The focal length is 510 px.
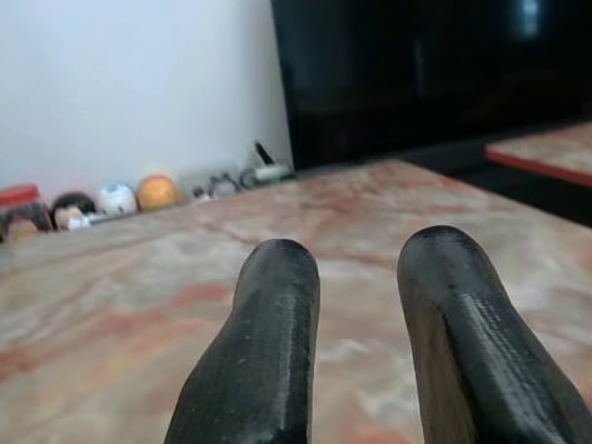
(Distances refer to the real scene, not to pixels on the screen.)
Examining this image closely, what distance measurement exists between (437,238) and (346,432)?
24.4 cm

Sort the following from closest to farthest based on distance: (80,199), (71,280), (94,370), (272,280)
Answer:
(272,280) → (94,370) → (71,280) → (80,199)

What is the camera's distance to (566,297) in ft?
1.360

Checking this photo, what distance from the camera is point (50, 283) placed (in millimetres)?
614

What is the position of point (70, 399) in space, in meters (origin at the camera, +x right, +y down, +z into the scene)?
(-0.169, 0.134, 0.386)

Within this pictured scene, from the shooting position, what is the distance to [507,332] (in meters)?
0.067

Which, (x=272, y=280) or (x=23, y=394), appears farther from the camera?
(x=23, y=394)

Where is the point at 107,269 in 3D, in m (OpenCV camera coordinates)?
(-0.228, 0.058, 0.626)

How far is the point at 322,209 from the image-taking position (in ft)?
2.423

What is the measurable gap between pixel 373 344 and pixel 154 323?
21.1 centimetres

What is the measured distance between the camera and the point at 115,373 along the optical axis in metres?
0.409

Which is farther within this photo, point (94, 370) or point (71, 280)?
point (71, 280)

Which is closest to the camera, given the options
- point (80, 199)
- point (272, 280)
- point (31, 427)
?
point (272, 280)

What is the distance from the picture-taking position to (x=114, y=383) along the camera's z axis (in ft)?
1.300

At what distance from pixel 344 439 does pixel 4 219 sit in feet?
3.793

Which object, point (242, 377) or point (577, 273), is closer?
point (242, 377)

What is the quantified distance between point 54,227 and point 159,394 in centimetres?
103.8

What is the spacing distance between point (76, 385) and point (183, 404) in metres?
0.387

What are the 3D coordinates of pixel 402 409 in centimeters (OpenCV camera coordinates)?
(6.8, 12.0, 31.6)

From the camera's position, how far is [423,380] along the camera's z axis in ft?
0.291

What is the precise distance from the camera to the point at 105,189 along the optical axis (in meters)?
1.330

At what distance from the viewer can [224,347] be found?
0.069 m

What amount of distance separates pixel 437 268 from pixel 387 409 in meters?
0.260
